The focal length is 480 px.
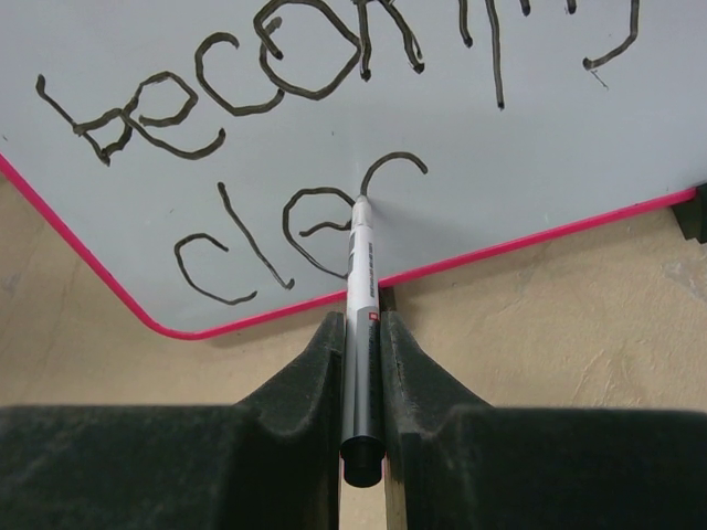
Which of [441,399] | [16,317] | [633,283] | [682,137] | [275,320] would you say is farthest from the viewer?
[16,317]

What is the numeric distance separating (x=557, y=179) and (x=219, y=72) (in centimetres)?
13.9

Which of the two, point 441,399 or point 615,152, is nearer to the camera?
point 441,399

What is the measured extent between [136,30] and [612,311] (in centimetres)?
23.2

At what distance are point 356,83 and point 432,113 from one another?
31 mm

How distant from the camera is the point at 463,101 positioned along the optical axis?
178mm

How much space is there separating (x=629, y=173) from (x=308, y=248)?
14.1cm

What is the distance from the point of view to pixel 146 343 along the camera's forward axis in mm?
295

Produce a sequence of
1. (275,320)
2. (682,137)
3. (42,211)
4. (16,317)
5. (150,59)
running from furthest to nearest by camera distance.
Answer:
(16,317) > (275,320) > (42,211) > (682,137) > (150,59)

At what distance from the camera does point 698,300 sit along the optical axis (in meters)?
0.219

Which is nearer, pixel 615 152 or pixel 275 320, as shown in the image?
pixel 615 152

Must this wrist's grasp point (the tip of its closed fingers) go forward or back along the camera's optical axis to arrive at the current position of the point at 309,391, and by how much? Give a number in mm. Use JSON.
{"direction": "back", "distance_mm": 65}

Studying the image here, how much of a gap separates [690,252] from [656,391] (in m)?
0.070

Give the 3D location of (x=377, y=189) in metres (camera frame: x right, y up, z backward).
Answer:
(0.010, 0.031, -0.199)

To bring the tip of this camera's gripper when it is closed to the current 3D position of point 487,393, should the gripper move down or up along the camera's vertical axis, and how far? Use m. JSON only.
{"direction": "down", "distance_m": 0.046}

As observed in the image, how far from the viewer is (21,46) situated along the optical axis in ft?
0.539

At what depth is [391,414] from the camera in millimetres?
88

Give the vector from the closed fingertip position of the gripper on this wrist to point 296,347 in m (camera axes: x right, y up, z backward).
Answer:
(-0.035, -0.028, -0.119)

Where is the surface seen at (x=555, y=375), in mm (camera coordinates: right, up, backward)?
(98, -54, -228)

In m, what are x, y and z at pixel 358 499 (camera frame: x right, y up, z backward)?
(0.003, -0.118, -0.237)

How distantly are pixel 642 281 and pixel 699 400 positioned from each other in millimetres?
59

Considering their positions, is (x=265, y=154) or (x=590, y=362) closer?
(x=265, y=154)

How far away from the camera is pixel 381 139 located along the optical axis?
0.186 m

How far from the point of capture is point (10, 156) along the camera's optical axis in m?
0.191

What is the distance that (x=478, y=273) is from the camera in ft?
0.818

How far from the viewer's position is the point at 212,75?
0.171m

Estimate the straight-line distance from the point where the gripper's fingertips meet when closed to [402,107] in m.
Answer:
0.083
